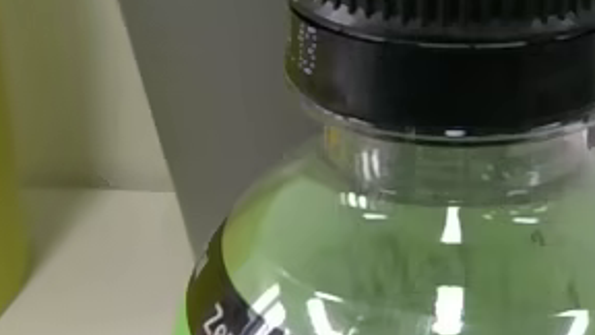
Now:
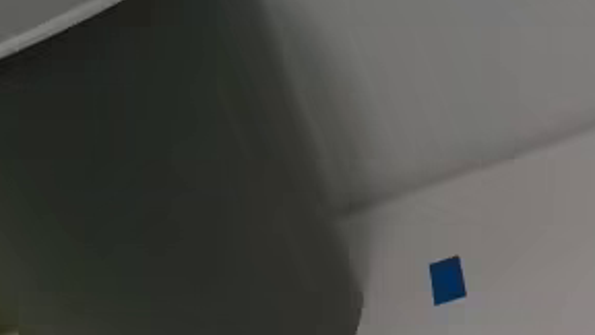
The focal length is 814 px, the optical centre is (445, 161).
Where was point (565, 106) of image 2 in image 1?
out of view
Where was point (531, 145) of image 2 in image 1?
out of view
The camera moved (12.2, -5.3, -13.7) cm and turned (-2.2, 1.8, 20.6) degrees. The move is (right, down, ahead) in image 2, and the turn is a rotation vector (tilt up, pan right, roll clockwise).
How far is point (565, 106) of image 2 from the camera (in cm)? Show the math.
In image 1: out of view, so can't triangulate
Estimated depth ≈ 54.9 cm
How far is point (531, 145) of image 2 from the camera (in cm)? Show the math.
In image 1: out of view, so can't triangulate
Estimated depth ≈ 56.0 cm
